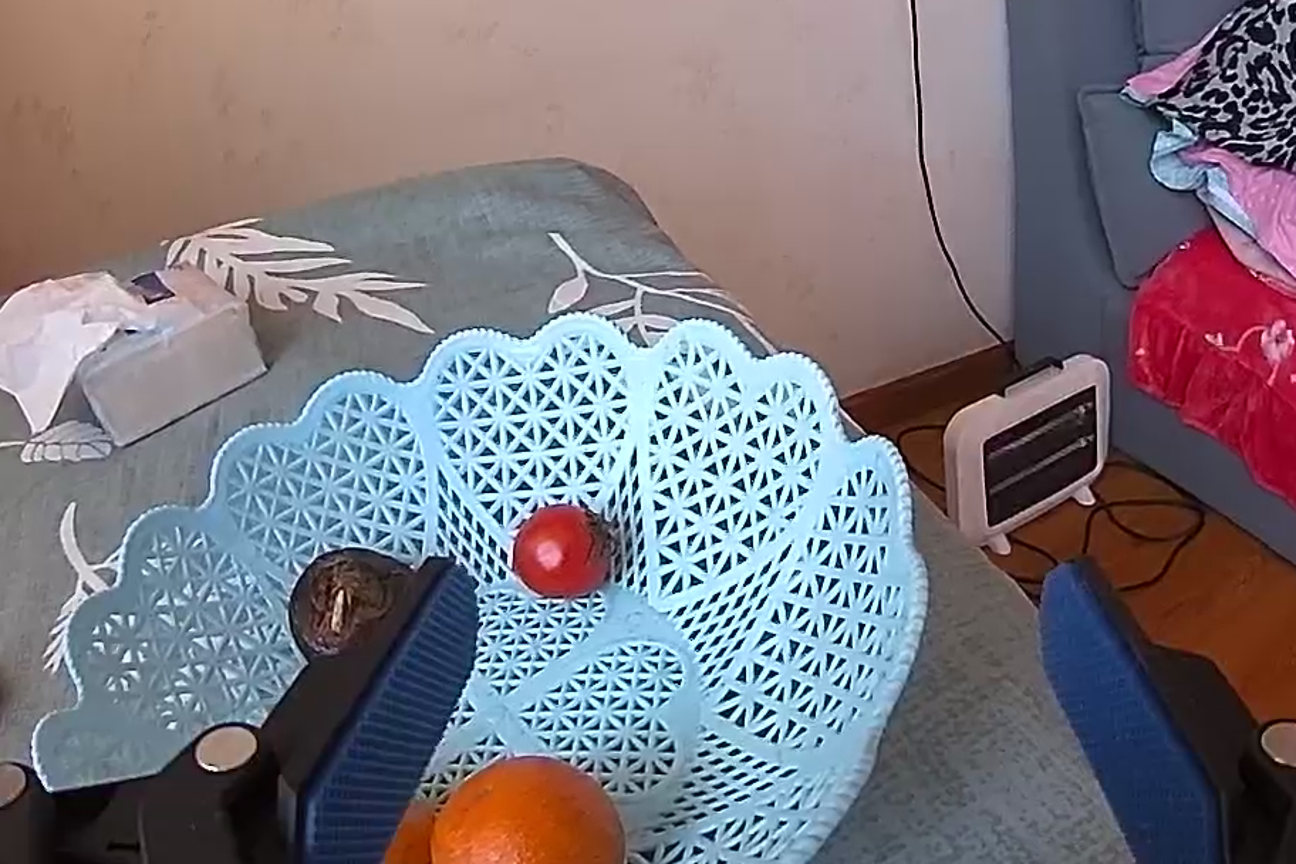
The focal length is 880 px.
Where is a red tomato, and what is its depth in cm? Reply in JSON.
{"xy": [559, 549], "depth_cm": 22.8}
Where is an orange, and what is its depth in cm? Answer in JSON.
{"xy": [527, 850], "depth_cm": 13.6}
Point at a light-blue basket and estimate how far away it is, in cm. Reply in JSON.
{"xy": [725, 689], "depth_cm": 19.9}
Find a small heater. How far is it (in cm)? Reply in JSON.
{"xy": [1025, 452], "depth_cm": 126.3}
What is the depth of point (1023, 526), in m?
1.33
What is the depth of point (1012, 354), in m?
1.67
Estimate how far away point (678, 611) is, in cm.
22.6
